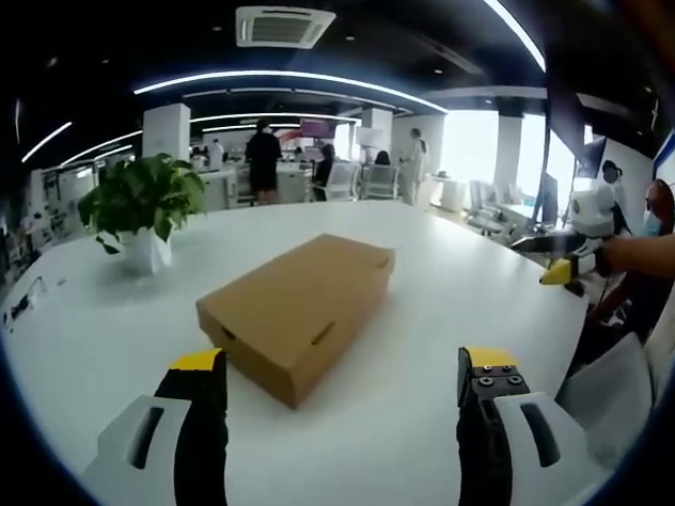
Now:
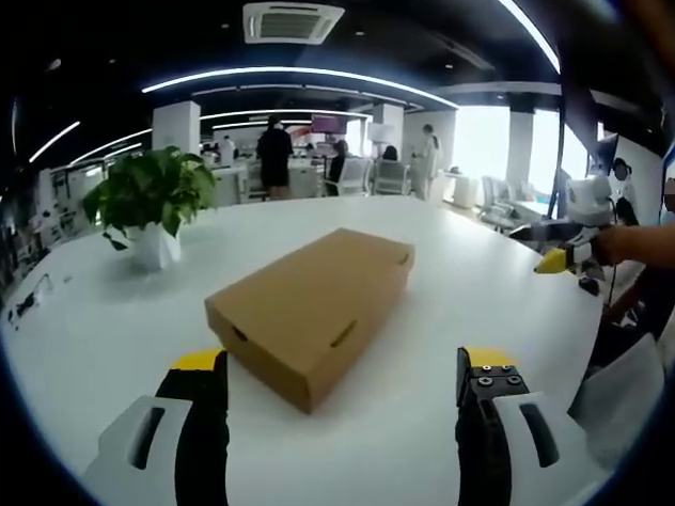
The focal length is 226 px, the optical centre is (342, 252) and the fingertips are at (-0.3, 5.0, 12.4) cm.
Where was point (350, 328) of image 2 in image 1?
[329, 327]
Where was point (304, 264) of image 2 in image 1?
[289, 268]
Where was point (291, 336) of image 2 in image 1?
[275, 335]
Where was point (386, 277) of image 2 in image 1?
[368, 280]
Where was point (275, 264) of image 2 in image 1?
[261, 268]
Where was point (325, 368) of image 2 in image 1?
[307, 365]
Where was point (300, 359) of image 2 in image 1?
[283, 356]
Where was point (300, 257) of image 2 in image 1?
[285, 262]
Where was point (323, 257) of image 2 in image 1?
[306, 262]
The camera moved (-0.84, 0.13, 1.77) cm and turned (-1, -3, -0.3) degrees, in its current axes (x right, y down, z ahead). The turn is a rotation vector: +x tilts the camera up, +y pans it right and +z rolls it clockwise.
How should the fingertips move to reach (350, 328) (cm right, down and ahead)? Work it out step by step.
Same point in image 1: (329, 327)
Lens distortion: small
Without the rotation = (329, 327) rotated by (1, 3, 0.3) degrees = (341, 322)
Disparity in x = 341 - 350 = -9 px, too small to triangulate
Depth by eye ~ 20.8 cm
Right of the camera ~ 0.8 cm
Down from the camera ~ 7.3 cm
From the fingertips = (right, down, depth) - fingertips = (0.8, 7.3, 20.8) - (-0.3, 5.0, 12.4) = (1.1, 2.3, 8.4) cm
Would the fingertips close on that exact spot? no
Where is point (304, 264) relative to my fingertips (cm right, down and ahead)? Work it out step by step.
Same point in image 1: (289, 268)
Lens distortion: small
Without the rotation = (289, 268) rotated by (1, 3, 0.3) degrees = (301, 264)
Disparity in x = 301 - 304 = -3 px, too small to triangulate
Depth by eye ~ 31.1 cm
Right of the camera = (x - centre x) * depth / focal length = (304 - 342) * 31.1 / 226 = -5.2 cm
Down from the camera = (y - centre y) * depth / focal length = (264 - 252) * 31.1 / 226 = 1.7 cm
From the fingertips = (right, down, depth) - fingertips = (-5.2, 1.7, 31.1) - (-0.3, 5.0, 12.4) = (-4.9, -3.3, 18.7) cm
Would the fingertips close on that exact spot? no
